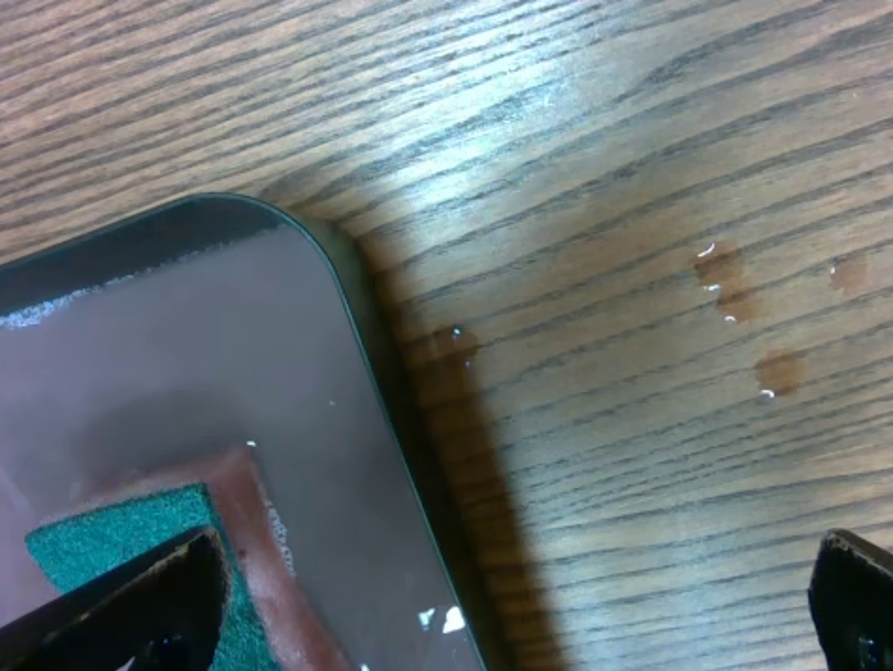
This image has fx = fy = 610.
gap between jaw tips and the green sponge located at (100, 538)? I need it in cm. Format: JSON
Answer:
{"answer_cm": 14.9}
